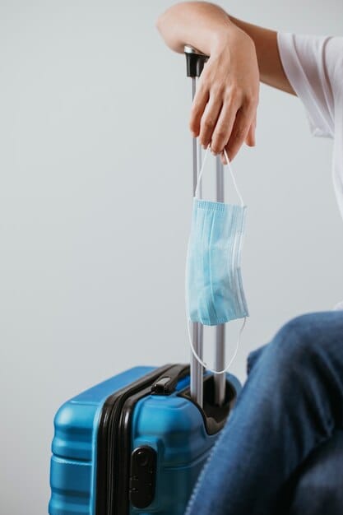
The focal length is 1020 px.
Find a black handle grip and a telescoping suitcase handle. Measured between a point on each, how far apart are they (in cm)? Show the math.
Black handle grip: pixel (169, 379), depth ≈ 150.2 cm
Telescoping suitcase handle: pixel (196, 327), depth ≈ 151.7 cm
Offset in the image plane ≈ 8.6 cm
Depth offset = 151.7 − 150.2 = 1.5 cm
Total distance = √(offset in the image plane² + depth offset²) = √(8.6² + 1.5²) = 8.7 cm
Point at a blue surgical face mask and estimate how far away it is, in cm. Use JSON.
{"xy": [215, 261], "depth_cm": 138.5}
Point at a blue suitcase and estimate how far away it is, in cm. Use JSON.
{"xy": [134, 443], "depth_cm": 137.4}
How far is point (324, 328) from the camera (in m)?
1.054
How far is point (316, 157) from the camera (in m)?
1.929
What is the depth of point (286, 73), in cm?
152.8
